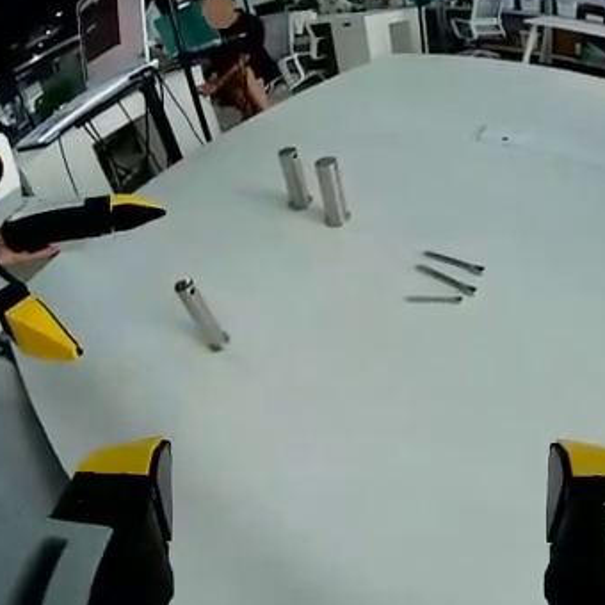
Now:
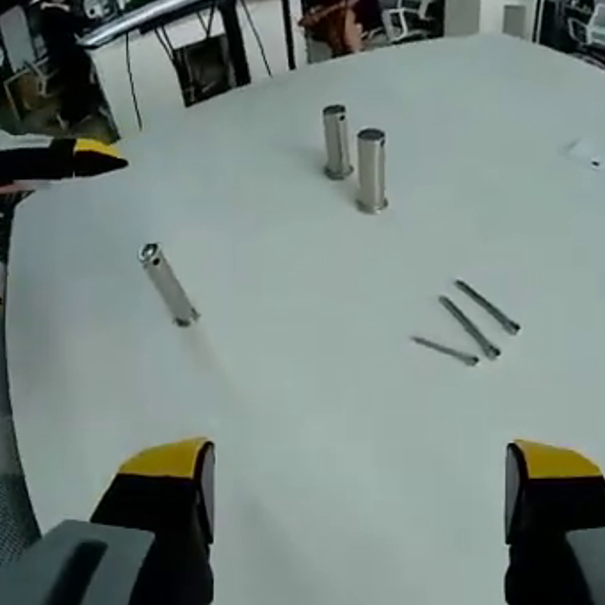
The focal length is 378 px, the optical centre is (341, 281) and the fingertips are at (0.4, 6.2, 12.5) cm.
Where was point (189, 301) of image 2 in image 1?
[219, 326]
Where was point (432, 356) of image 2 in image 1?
[423, 307]
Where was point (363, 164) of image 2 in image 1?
[324, 187]
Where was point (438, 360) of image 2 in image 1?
[430, 307]
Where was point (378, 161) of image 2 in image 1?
[335, 181]
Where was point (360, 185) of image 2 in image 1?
[324, 206]
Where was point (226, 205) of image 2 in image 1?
[219, 249]
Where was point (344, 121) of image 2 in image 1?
[297, 159]
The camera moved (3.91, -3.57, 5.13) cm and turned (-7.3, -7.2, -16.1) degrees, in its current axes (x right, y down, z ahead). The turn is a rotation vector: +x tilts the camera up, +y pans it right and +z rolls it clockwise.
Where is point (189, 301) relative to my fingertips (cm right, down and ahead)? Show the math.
Same point in image 1: (219, 326)
Lens distortion: small
With the camera's turn undone = (219, 326) rotated by (7.3, 7.2, 16.1) degrees = (269, 250)
Shift in x = 269 − 189 = 80 px
Pixels from centre = 269 − 341 = -72 px
Depth = (focal length × move right − pixels from centre × move ahead) / shift = (378 × 3.91 − (-72) × 5.13) / 80 = (1477.98 − (-369.36)) / 80 = 1847.34 / 80 = 23.1 cm
Right of the camera ≈ -9.9 cm
Down from the camera ≈ 1.3 cm
Offset = (right, down, depth) − fingertips = (-9.9, 1.3, 23.1) − (0.4, 6.2, 12.5) = (-10.3, -4.9, 10.6) cm
Between the fingers? no
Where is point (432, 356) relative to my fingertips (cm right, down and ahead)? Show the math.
Same point in image 1: (423, 307)
Lens distortion: small
With the camera's turn undone = (423, 307) rotated by (7.3, 7.2, 16.1) degrees = (469, 289)
Shift in y = 289 − 356 = -67 px
Pixels from centre = 289 − 281 = 8 px
Depth = (focal length × move down − pixels from centre × move ahead) / shift = (378 × (-3.57) − 8 × 5.13) / (-67) = (-1349.46 − 41.04) / (-67) = -1390.5 / (-67) = 20.8 cm
Right of the camera ≈ 5.2 cm
Down from the camera ≈ 4.3 cm
Offset = (right, down, depth) − fingertips = (5.2, 4.3, 20.8) − (0.4, 6.2, 12.5) = (4.8, -1.9, 8.3) cm
Between the fingers? no
